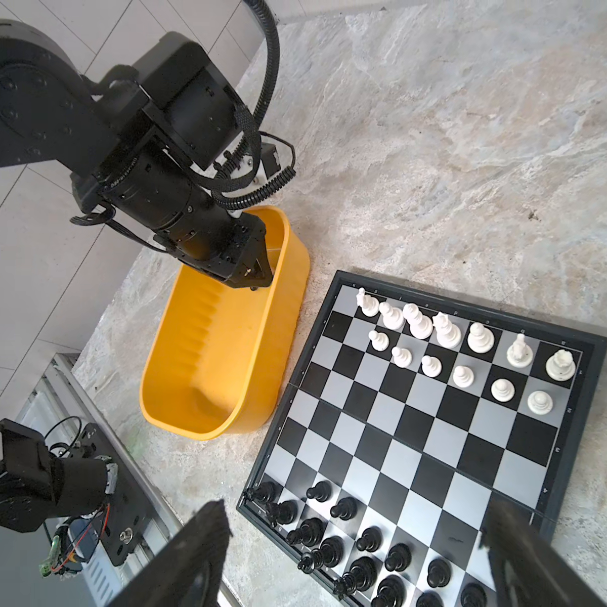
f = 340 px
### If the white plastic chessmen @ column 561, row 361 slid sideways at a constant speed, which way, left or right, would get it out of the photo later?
Left.

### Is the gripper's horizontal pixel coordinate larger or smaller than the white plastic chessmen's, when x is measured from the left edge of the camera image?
Smaller.

